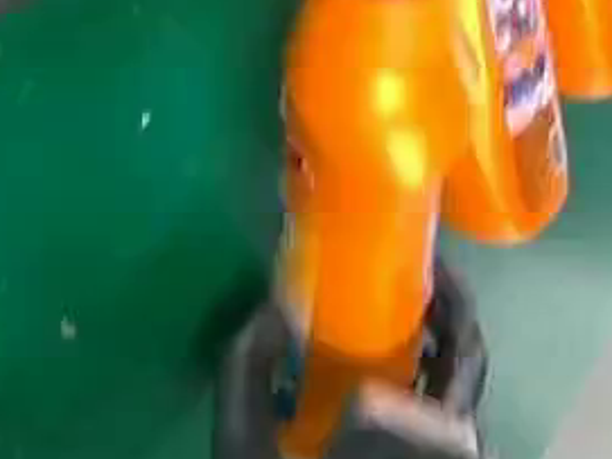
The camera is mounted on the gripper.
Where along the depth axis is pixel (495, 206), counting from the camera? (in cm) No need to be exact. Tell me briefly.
The distance between the lens and pixel (495, 206) is 56 cm.

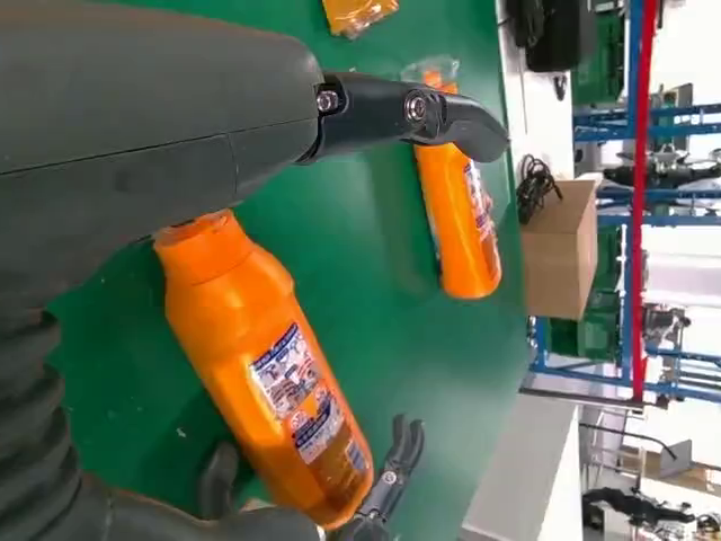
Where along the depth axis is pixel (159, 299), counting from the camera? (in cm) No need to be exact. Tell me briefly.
The distance between the lens and pixel (159, 299) is 33 cm.

